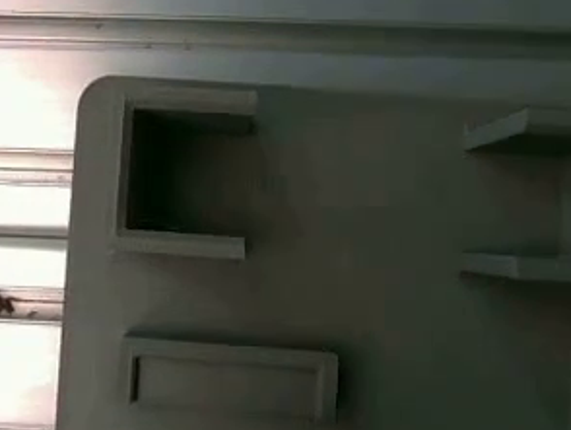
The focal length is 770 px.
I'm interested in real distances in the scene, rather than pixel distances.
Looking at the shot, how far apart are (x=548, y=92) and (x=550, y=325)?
66 millimetres

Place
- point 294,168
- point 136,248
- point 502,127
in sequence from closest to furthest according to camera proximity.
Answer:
point 136,248, point 502,127, point 294,168

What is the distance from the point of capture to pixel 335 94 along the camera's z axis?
0.22 m

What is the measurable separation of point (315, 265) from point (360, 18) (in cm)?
7.2

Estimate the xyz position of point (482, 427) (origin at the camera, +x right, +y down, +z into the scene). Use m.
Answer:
(0.054, 0.058, 0.222)

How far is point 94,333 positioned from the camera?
8.23 inches

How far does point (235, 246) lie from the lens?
0.18 m

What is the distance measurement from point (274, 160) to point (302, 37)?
0.04m

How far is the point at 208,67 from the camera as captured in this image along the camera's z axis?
221 mm

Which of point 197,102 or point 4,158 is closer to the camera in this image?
point 197,102

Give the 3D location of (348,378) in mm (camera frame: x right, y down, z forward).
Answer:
(17, 45, 217)

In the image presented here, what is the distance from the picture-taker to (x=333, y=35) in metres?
0.23

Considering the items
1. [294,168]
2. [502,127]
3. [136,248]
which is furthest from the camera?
[294,168]

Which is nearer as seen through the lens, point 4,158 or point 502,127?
point 502,127

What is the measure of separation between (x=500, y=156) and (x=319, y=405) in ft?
0.28

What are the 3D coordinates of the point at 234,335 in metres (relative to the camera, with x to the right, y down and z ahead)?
(-0.015, 0.033, 0.214)

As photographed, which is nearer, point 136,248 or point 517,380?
point 136,248

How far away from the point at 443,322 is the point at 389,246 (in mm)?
26

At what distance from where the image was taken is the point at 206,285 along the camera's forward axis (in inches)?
8.38

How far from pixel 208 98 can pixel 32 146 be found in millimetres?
67

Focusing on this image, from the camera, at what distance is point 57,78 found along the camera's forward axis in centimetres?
21.6

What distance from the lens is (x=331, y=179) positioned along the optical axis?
0.22 metres

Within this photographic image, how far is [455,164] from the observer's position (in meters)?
0.22
